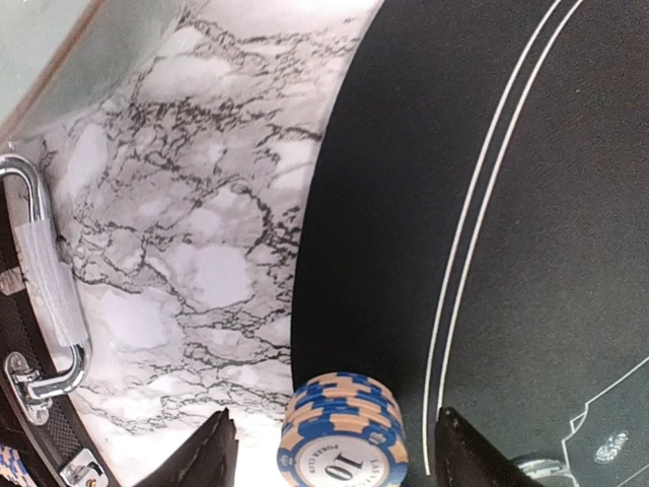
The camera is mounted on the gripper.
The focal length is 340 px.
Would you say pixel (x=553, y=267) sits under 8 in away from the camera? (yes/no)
yes
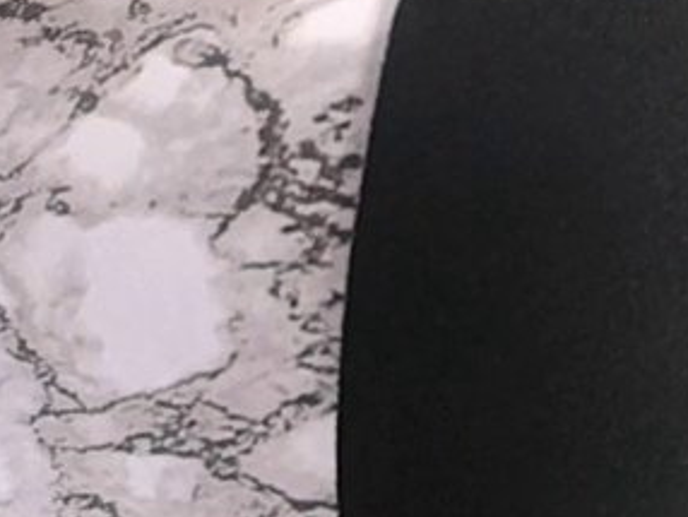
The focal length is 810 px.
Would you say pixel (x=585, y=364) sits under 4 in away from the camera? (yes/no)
yes
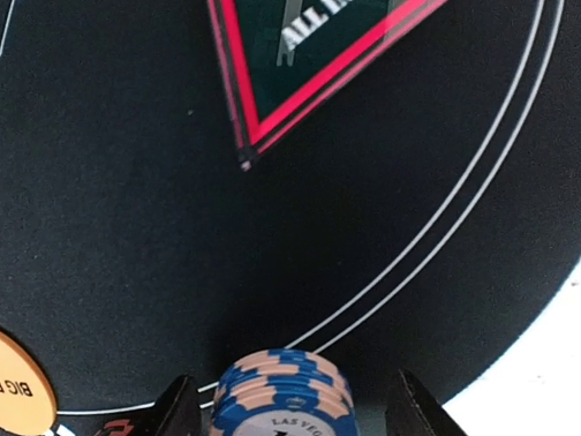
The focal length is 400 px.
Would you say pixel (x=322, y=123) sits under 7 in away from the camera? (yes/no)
yes
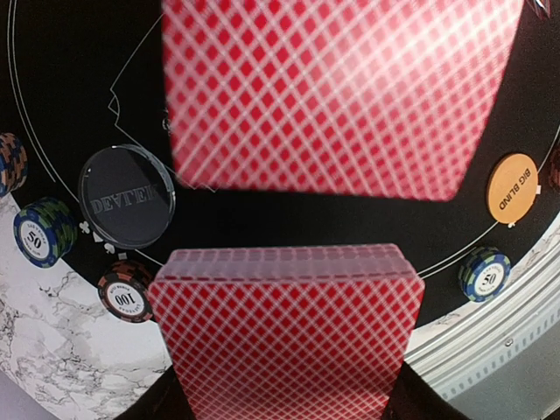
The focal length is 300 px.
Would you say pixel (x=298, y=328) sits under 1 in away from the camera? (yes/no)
no
